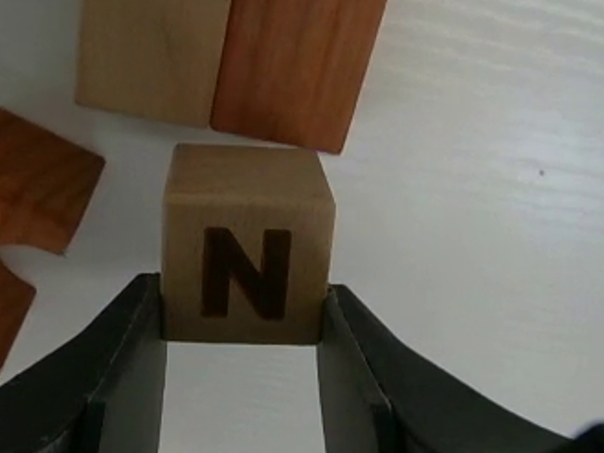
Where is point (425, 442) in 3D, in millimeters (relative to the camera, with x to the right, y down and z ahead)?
(11, 19, 66)

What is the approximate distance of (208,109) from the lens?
15.3 cm

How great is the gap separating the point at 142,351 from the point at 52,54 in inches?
3.36

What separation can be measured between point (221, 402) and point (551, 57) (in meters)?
0.139

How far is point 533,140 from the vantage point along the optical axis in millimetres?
174

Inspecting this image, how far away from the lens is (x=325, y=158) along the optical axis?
17.6 cm

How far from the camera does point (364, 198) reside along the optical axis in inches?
7.22

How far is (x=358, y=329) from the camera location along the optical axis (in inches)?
4.35

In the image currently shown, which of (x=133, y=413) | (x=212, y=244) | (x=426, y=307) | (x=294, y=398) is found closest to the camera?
(x=133, y=413)

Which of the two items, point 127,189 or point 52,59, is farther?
point 127,189

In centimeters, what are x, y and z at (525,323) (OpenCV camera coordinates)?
(6.2, 2.7, 20.9)

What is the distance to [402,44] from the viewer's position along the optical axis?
16.0 centimetres

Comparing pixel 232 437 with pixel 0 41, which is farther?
pixel 232 437

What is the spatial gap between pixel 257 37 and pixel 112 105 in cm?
3.5

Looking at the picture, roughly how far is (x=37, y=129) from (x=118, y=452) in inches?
4.07

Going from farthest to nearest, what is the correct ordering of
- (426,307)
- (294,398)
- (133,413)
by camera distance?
(294,398)
(426,307)
(133,413)

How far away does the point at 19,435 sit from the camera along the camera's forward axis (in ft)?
0.220

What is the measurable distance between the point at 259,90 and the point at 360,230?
0.054 meters

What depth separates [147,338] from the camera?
11.1 centimetres

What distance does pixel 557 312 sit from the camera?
206mm

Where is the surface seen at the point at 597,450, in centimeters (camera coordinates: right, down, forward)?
(1.5, 1.2, 3.9)

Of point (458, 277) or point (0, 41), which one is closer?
point (0, 41)

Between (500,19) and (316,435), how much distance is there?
14.2cm
